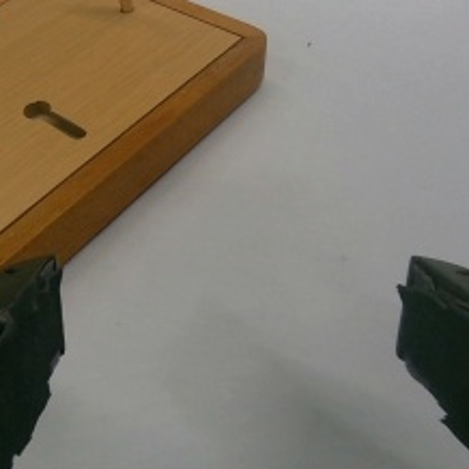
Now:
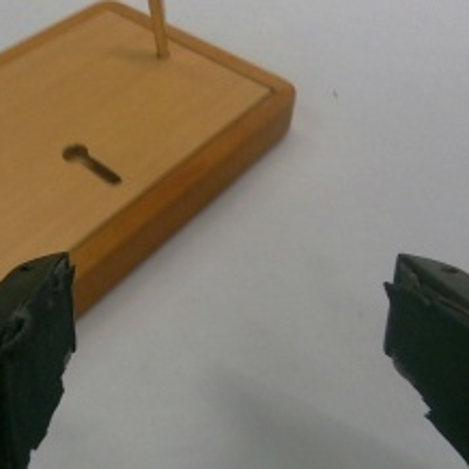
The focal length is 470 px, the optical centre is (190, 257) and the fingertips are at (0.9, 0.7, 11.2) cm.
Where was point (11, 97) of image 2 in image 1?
out of view
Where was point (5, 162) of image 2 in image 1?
out of view
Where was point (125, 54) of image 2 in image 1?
[88, 11]
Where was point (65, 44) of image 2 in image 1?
[24, 4]
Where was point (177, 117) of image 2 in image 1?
[143, 69]
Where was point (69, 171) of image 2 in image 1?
[32, 128]
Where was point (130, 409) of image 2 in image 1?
[108, 367]
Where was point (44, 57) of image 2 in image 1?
[2, 18]
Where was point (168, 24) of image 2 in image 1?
out of view
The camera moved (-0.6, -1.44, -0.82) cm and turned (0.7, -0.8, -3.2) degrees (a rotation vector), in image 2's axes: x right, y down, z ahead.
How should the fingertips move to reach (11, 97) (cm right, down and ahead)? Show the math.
Same point in image 1: out of view, so can't triangulate
Estimated depth ≈ 19.6 cm
Right of the camera = (x - centre x) * depth / focal length = (11 - 190) * 19.6 / 470 = -7.5 cm
Down from the camera = (y - centre y) * depth / focal length = (97 - 257) * 19.6 / 470 = -6.7 cm
Offset = (right, down, depth) - fingertips = (-7.5, -6.7, 19.6) - (0.9, 0.7, 11.2) = (-8.4, -7.4, 8.4) cm
Between the fingers? no
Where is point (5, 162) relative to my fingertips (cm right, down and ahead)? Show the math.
Same point in image 1: out of view, so can't triangulate
Estimated depth ≈ 17.4 cm
Right of the camera = (x - centre x) * depth / focal length = (5 - 190) * 17.4 / 470 = -6.8 cm
Down from the camera = (y - centre y) * depth / focal length = (162 - 257) * 17.4 / 470 = -3.5 cm
Offset = (right, down, depth) - fingertips = (-6.8, -3.5, 17.4) - (0.9, 0.7, 11.2) = (-7.7, -4.2, 6.2) cm
Between the fingers? no
